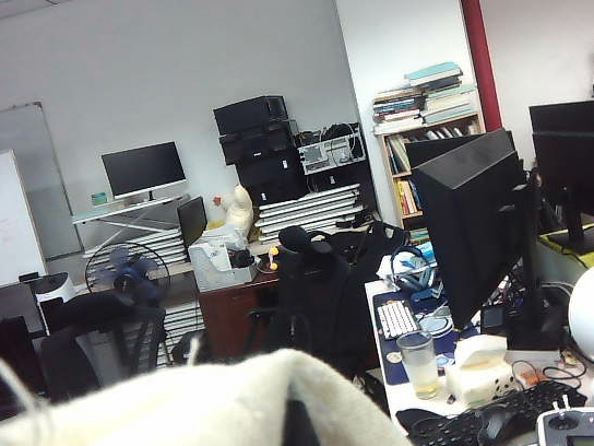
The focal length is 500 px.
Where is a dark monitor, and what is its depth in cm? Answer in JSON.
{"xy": [144, 169], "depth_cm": 366.8}
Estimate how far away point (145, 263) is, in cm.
272.2
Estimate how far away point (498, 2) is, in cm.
376.5
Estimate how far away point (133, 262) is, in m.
2.68
